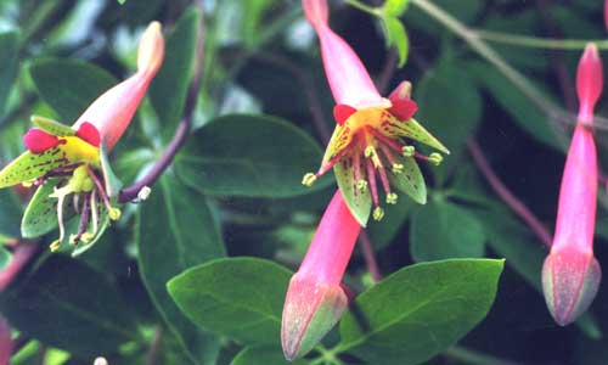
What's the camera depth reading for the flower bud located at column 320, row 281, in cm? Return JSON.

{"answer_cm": 24.6}

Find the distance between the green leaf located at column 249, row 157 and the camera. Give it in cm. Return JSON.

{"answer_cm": 29.5}

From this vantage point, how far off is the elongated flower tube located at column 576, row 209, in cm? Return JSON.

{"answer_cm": 25.8}

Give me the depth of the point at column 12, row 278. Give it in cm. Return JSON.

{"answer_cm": 28.1}

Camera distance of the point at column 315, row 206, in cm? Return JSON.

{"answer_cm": 30.7}

